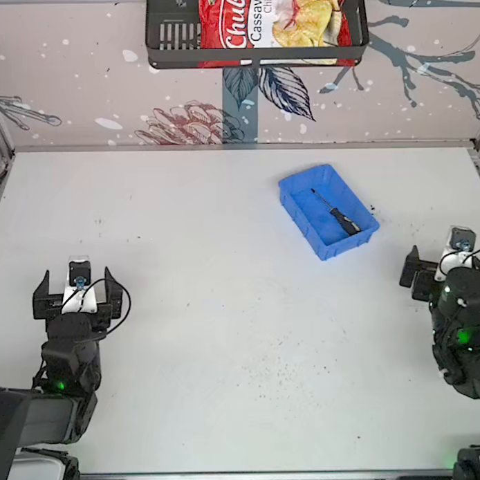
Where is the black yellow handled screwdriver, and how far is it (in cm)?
(350, 227), 105.3 cm
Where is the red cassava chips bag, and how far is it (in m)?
(241, 5), 0.891 m
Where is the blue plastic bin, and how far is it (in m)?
(309, 196), 1.126 m
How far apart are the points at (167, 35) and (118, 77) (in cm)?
22.1
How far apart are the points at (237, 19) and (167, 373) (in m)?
0.639
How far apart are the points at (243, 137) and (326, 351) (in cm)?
56.8
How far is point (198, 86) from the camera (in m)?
1.155
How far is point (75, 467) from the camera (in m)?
0.685
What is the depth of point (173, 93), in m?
1.167
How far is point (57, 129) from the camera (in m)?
1.234
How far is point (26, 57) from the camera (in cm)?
108.7
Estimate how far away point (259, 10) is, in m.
0.893
